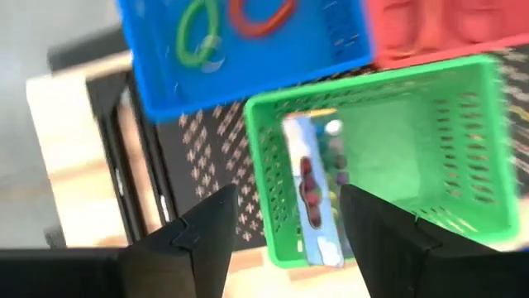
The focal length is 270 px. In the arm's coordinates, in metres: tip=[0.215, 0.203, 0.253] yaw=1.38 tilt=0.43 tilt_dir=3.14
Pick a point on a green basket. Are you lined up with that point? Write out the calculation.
Green basket: pixel (430, 157)
Going straight down, the gripper lands at: (291, 185)
Offset right in the image: about 0.112 m
Offset up in the image: about 0.021 m
Image right, in the arm's axes = (cos(yaw), sin(yaw)) = (cos(1.38), sin(1.38)) = (0.190, 0.982)
Image up, in the arm's axes = (-sin(yaw), cos(yaw)) = (-0.982, 0.190)
Move = offset right * image right + offset up * image up = 0.112 * (0.190, 0.982) + 0.021 * (-0.982, 0.190) = (0.001, 0.114) m
New position = tip + move = (0.215, 0.203) + (0.001, 0.114) = (0.216, 0.317) m
Length of the move = sqrt(0.001^2 + 0.114^2) = 0.114 m
Lined up (within 0.02 m)? 0.114 >= 0.02, so no
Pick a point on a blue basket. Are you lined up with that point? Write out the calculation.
Blue basket: pixel (247, 57)
Going straight down, the gripper lands at: (291, 185)
Offset right in the image: about -0.035 m
Offset up in the image: about 0.106 m
Image right, in the arm's axes = (cos(yaw), sin(yaw)) = (cos(1.38), sin(1.38)) = (0.190, 0.982)
Image up, in the arm's axes = (-sin(yaw), cos(yaw)) = (-0.982, 0.190)
Move = offset right * image right + offset up * image up = -0.035 * (0.190, 0.982) + 0.106 * (-0.982, 0.190) = (-0.111, -0.014) m
New position = tip + move = (0.215, 0.203) + (-0.111, -0.014) = (0.104, 0.189) m
Length of the move = sqrt((-0.111)^2 + (-0.014)^2) = 0.112 m
Lined up (within 0.02 m)? 0.112 >= 0.02, so no
